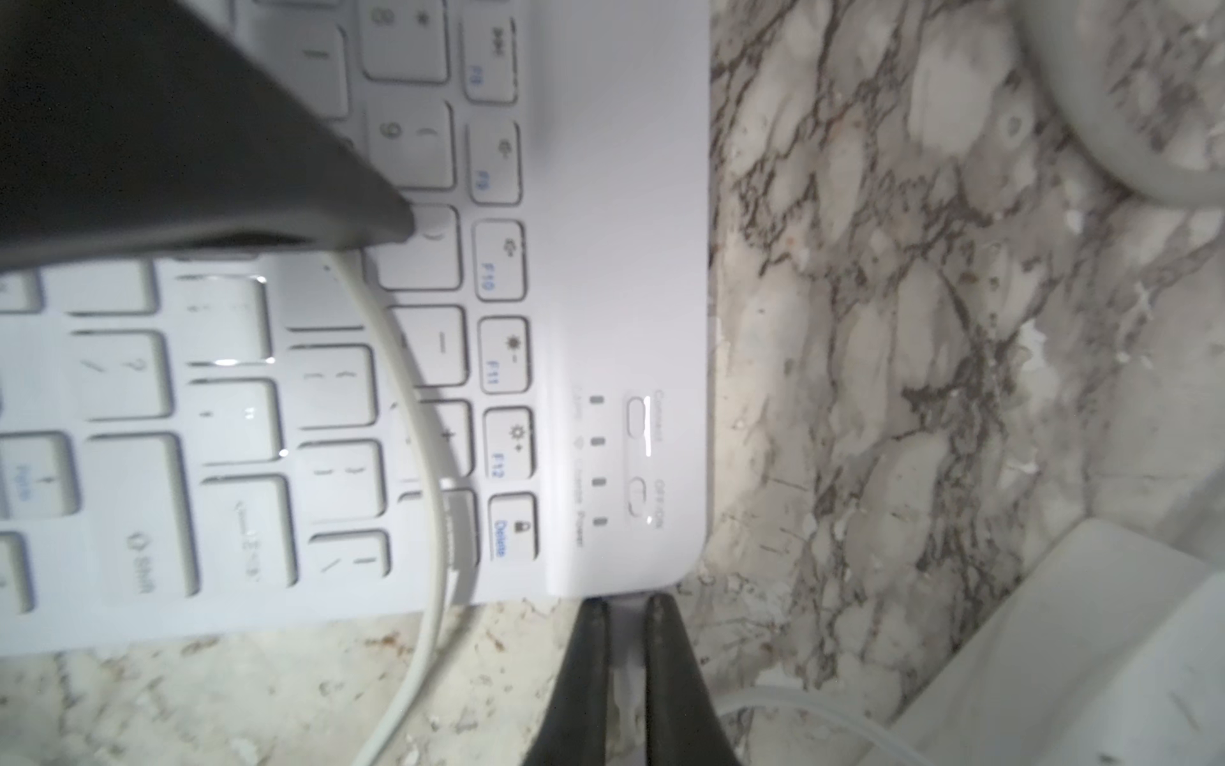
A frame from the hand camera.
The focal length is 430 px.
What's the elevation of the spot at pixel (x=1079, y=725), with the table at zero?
about 0.9 inches
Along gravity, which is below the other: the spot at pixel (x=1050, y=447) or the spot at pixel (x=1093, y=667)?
the spot at pixel (x=1050, y=447)
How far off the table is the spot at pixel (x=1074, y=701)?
about 0.8 inches
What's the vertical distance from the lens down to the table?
about 3.5 inches
